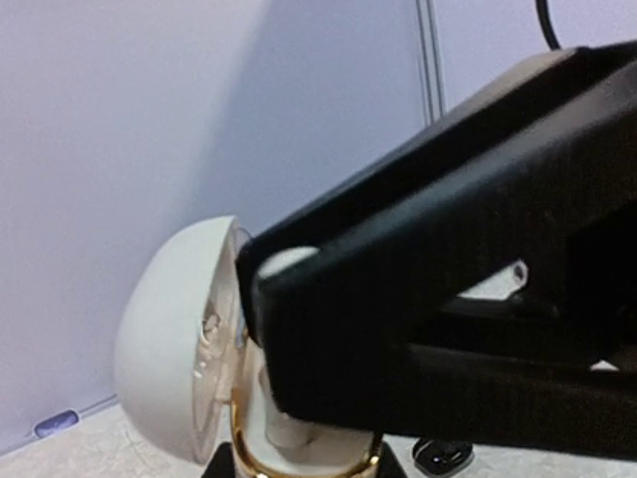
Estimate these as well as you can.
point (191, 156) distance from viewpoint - 64.8 centimeters
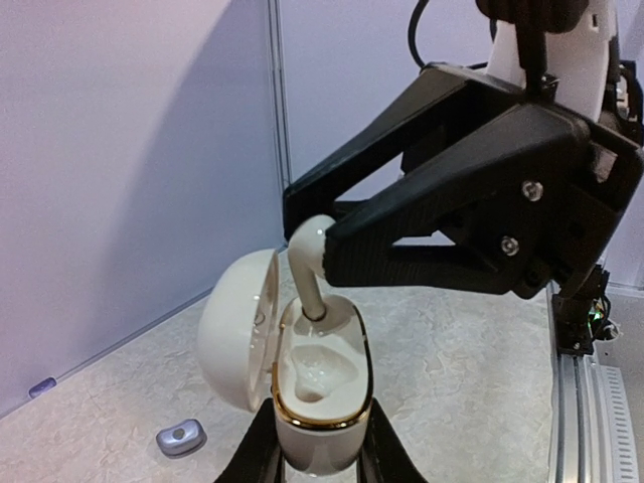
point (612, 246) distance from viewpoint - 59.9 centimeters
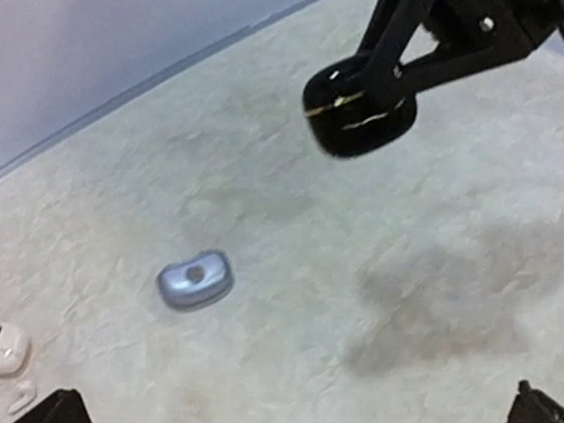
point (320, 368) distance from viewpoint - 37.8 centimeters
